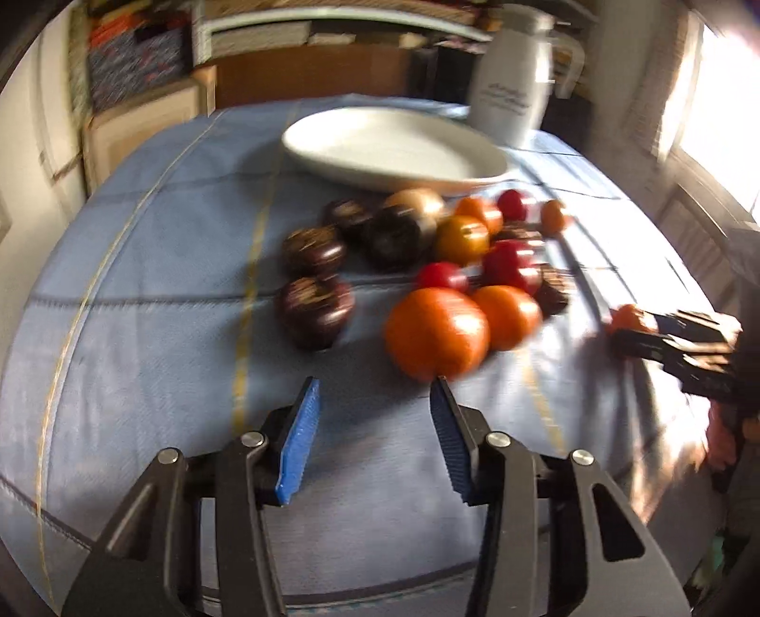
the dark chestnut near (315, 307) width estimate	0.038 metres.
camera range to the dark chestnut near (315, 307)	0.143 metres.
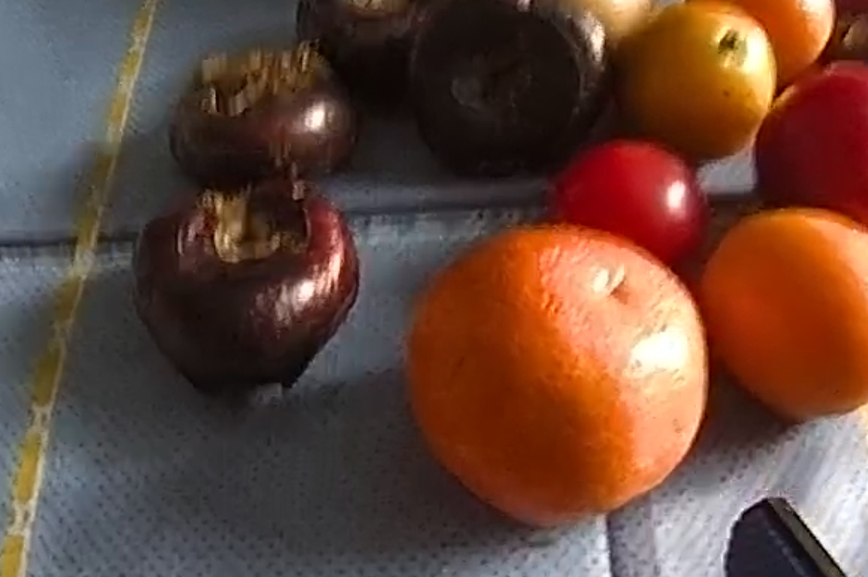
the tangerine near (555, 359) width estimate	0.046 metres.
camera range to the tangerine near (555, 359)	0.124 metres.
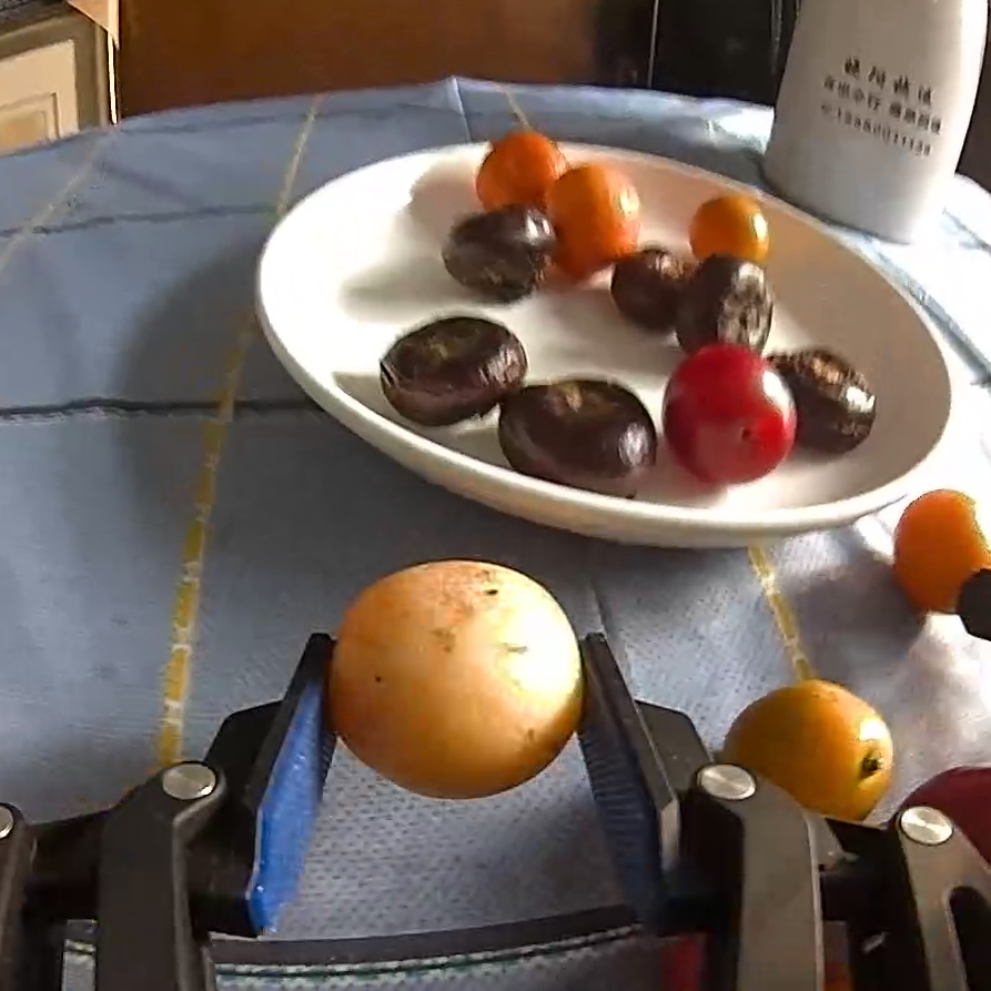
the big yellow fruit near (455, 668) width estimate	0.041 metres.
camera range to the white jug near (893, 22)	0.279 metres.
